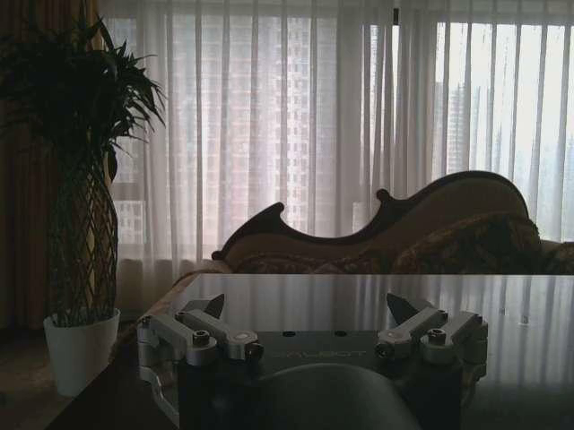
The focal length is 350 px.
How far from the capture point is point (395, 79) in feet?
7.88

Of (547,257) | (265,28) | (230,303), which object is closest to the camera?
(230,303)

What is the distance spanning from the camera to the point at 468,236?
5.236ft

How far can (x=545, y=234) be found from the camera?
245.0 centimetres

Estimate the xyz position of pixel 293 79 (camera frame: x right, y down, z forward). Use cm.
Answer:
(3.9, -93.6, 234.5)

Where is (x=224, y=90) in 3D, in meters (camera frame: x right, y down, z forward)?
(-0.415, -0.854, 2.316)

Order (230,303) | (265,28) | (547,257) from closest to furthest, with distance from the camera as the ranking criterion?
(230,303), (547,257), (265,28)

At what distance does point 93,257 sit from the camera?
1.78 meters

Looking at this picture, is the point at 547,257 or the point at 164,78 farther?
the point at 164,78

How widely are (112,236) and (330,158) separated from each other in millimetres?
1417

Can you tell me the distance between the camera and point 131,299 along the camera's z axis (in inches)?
95.11

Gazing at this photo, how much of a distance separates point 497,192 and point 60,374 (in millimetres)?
2287

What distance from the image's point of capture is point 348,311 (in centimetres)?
44.2

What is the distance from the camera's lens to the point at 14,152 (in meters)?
2.15

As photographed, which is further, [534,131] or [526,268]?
[534,131]

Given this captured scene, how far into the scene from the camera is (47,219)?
211.4 centimetres

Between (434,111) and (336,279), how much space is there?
7.347ft

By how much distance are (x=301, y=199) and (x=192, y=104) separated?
0.96m

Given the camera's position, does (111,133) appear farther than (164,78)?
No

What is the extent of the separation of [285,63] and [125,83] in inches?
43.64

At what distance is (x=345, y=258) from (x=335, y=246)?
132 mm

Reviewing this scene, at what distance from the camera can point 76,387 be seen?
1.56 metres

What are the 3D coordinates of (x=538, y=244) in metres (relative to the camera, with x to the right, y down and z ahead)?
(1.135, 0.111, 1.582)
